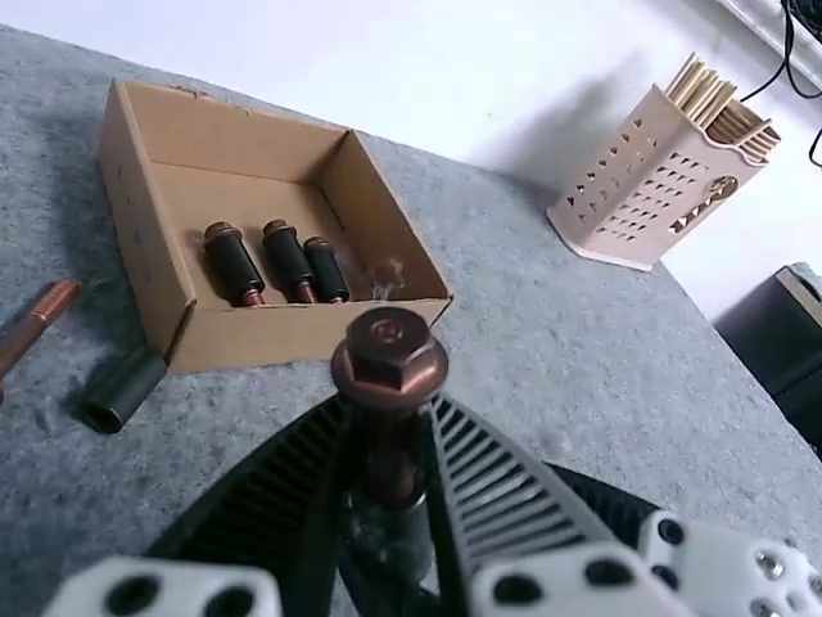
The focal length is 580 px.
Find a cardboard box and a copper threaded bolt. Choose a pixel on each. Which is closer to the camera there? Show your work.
Cardboard box: pixel (189, 161), depth ≈ 35.5 cm
Copper threaded bolt: pixel (53, 302), depth ≈ 24.6 cm
Comparison: 24.6 < 35.5
Closer: copper threaded bolt
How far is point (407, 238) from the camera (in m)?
0.35
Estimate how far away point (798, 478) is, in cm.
50.6
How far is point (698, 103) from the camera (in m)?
0.56
